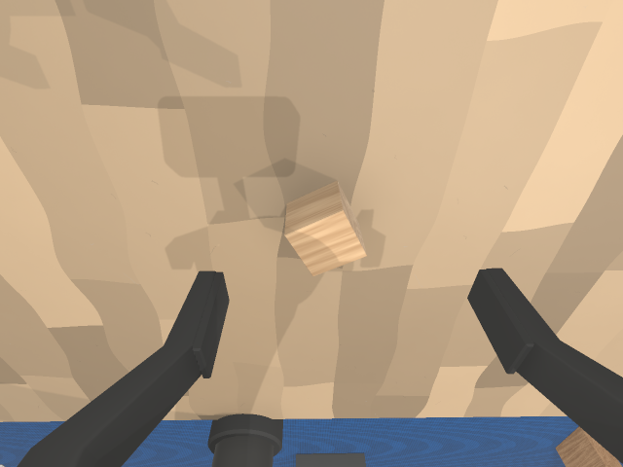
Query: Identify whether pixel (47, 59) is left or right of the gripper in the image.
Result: Left.
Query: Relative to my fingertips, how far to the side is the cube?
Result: 5 mm to the left.
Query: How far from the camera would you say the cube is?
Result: Roughly 184 mm.
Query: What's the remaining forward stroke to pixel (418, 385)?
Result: Roughly 103 mm.
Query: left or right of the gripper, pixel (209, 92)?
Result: Left.
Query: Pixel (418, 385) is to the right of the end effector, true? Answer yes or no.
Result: Yes.
